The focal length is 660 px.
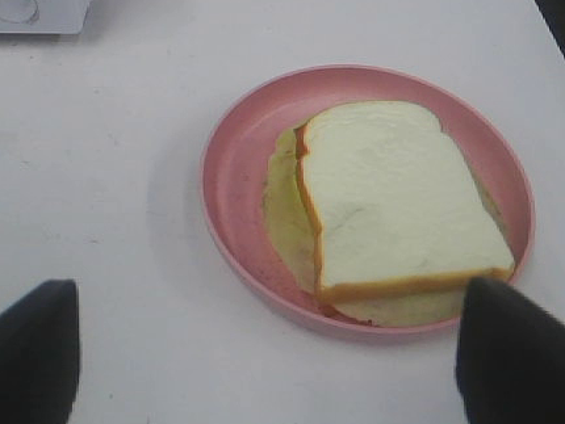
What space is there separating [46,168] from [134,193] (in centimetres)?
6.4

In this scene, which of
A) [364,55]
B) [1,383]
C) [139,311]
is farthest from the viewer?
[364,55]

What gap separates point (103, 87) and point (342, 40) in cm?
19.8

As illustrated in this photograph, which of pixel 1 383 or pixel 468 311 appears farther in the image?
pixel 468 311

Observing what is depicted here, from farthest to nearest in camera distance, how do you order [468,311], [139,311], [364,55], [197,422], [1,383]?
[364,55] > [139,311] > [197,422] > [468,311] > [1,383]

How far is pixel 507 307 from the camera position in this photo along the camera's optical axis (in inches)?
4.18

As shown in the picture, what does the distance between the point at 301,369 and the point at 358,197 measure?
0.101 metres

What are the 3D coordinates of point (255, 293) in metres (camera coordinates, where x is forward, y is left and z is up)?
(0.396, 0.016, -0.048)

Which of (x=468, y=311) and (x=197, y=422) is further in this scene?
(x=197, y=422)

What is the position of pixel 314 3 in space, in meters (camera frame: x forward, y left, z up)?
(0.563, -0.028, 0.183)

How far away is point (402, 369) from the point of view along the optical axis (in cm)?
37.6

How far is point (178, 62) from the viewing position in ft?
1.669

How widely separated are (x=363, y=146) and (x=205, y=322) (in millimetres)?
141

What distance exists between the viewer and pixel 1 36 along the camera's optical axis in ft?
1.682

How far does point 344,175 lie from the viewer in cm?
38.8

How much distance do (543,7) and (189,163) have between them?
5.147ft

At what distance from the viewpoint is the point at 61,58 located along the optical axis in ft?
1.648

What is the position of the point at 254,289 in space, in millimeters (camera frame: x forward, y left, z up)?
(374, 16, -43)

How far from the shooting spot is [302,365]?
14.70 inches

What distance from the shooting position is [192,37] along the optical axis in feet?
1.726

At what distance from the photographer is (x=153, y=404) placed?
0.357 m

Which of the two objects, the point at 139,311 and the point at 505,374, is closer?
the point at 505,374

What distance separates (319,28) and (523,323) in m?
0.475
